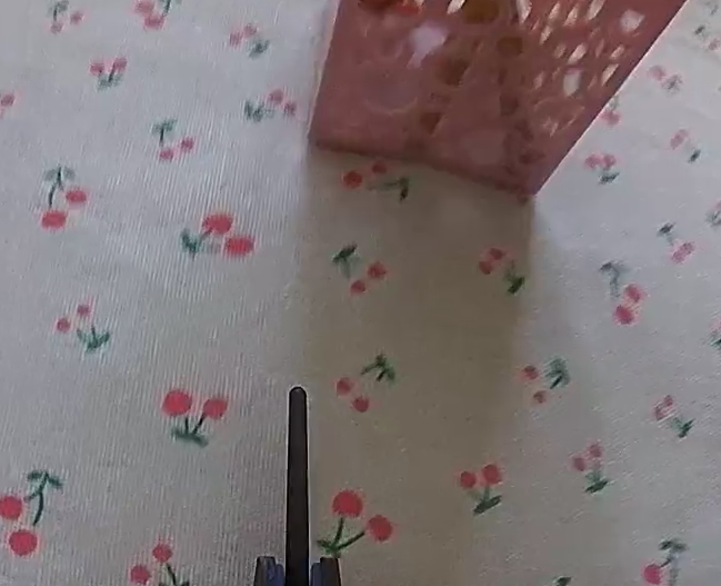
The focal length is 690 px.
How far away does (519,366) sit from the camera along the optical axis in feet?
0.545

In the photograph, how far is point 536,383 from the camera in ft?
0.542

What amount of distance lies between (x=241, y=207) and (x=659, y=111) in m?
0.158

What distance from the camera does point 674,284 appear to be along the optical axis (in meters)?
0.193

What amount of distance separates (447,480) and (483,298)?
0.049 metres

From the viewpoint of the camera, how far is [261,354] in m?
0.152

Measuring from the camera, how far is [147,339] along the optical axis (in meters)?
0.148

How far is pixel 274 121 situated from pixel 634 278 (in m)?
0.111

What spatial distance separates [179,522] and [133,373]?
1.36 inches

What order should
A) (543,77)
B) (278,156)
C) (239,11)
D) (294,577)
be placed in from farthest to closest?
1. (239,11)
2. (278,156)
3. (543,77)
4. (294,577)

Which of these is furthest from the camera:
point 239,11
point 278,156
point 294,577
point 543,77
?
point 239,11

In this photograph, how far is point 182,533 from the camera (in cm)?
13.0

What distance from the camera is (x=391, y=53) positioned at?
153 mm

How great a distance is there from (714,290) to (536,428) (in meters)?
0.086

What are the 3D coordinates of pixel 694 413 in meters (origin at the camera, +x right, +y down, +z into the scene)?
(0.094, 0.030, 0.173)

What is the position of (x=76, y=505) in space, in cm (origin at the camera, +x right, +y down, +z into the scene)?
(-5.8, 4.2, 12.7)

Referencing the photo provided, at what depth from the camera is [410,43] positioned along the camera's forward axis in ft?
0.490

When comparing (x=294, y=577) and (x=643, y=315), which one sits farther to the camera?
(x=643, y=315)

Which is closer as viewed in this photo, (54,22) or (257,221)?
(257,221)

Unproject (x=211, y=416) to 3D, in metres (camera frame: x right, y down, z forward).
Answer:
(-0.032, 0.026, 0.143)

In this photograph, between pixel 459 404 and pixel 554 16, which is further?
pixel 459 404

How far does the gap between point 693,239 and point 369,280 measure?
4.44 inches

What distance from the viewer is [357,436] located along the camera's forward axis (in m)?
0.149
